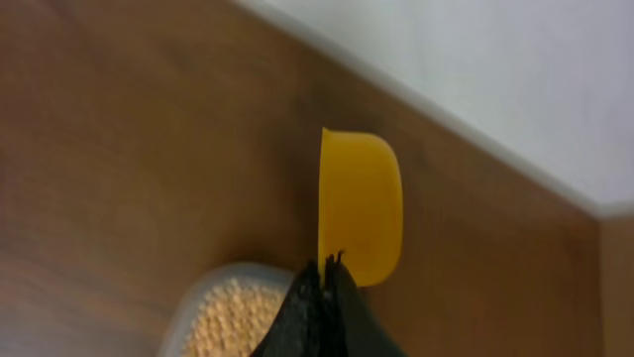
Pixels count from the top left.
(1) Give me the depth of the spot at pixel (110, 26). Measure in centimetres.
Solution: 29.3 cm.
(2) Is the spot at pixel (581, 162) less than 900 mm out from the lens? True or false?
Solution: True.
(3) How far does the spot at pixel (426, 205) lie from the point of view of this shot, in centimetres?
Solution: 39.5 cm.
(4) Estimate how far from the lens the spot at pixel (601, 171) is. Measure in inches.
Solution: 18.3 in.
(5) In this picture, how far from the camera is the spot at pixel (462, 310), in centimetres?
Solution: 38.1 cm.
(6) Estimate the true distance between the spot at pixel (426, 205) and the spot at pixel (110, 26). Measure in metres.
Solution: 0.383 m.
